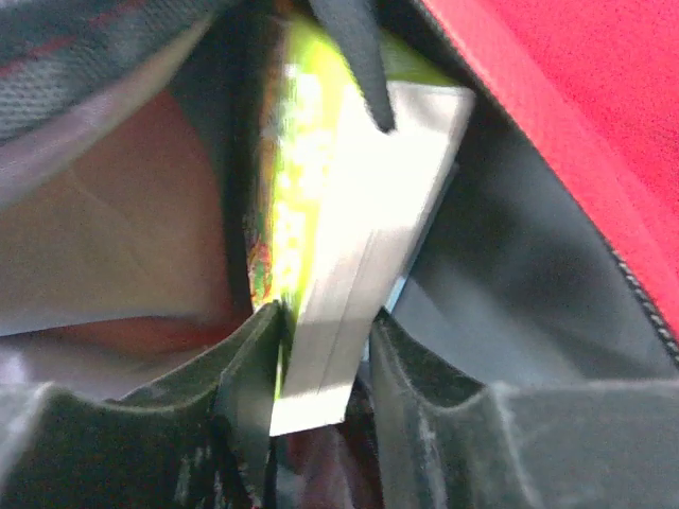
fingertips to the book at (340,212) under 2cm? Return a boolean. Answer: false
